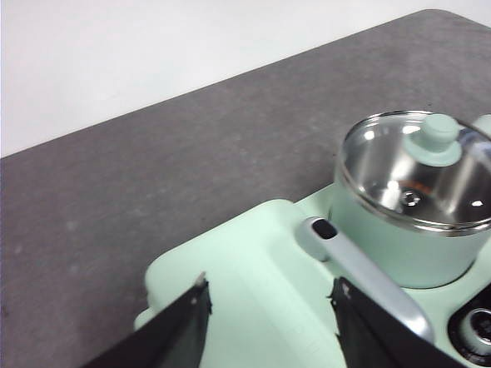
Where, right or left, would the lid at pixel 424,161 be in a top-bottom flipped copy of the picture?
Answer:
right
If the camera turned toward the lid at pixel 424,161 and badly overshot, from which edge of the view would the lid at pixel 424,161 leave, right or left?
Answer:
left
